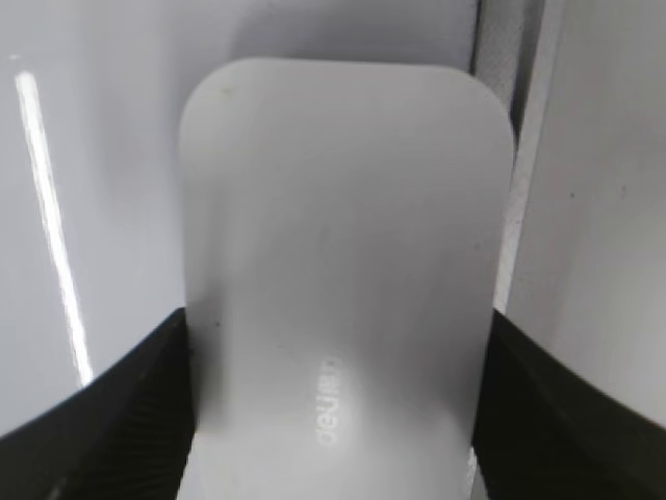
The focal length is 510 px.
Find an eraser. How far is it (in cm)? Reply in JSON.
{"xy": [343, 188], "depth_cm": 9.5}
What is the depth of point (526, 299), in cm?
14.7
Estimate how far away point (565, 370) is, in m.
0.089
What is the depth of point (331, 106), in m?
0.091
